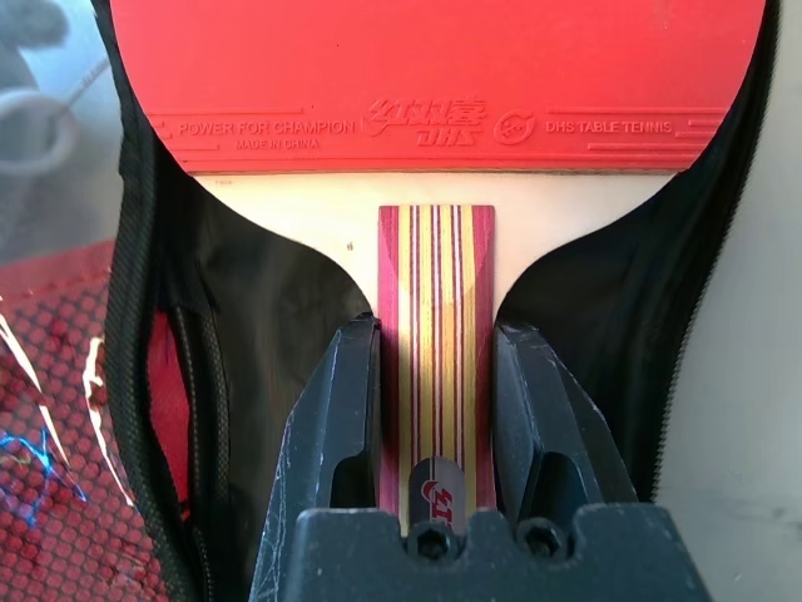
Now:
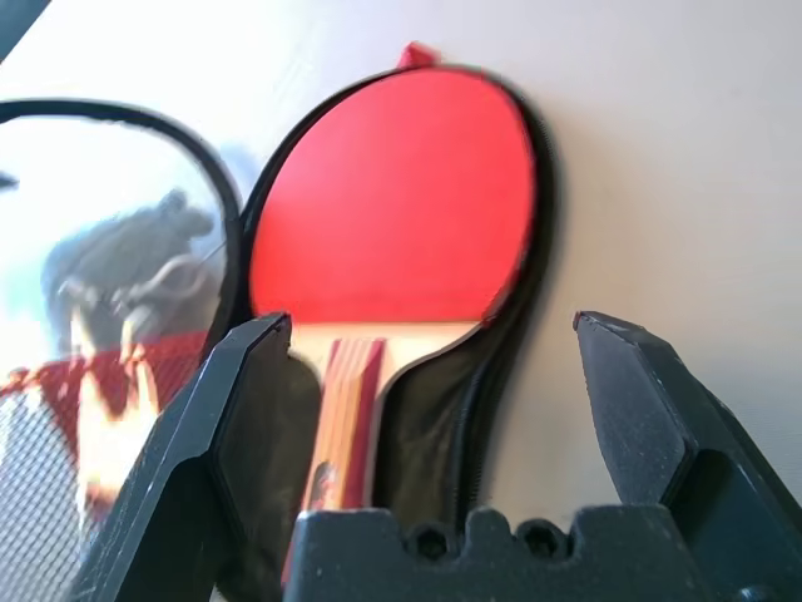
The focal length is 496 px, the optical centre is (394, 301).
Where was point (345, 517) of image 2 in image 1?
on the gripper
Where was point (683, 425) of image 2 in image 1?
on the gripper
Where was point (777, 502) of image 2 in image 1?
on the gripper
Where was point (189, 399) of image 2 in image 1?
on the gripper
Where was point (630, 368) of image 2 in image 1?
on the gripper
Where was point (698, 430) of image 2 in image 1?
on the gripper
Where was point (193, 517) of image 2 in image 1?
on the gripper
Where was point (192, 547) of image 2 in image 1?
on the gripper
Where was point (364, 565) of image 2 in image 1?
on the gripper
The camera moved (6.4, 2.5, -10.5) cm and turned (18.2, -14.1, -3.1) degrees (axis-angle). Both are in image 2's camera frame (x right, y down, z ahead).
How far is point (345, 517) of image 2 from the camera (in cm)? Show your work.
Match in image 1: it moves with the camera, so can't triangulate
Depth ≈ 6.4 cm
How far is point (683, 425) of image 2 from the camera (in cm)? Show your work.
Match in image 1: it moves with the camera, so can't triangulate
Depth ≈ 7.8 cm
